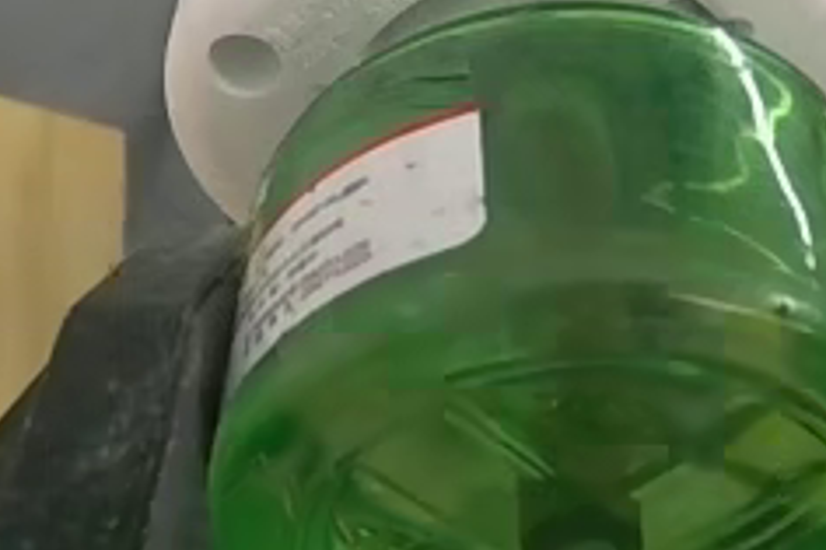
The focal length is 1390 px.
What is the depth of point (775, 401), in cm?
6.8
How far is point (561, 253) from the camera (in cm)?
6.8
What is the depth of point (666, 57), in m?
0.080
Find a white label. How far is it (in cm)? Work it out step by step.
Position in the image: (400, 201)
Opposite edges: (243, 300), (480, 156)
Size in pixels = √((480 - 243)² + (300 - 156)²) = 277 px
True size ≈ 1.6 cm
Distance = focal length × true size / size in pixels = 1390 × 1.6 / 277 = 8.0 cm
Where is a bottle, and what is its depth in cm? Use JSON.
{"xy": [596, 471], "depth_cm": 7.1}
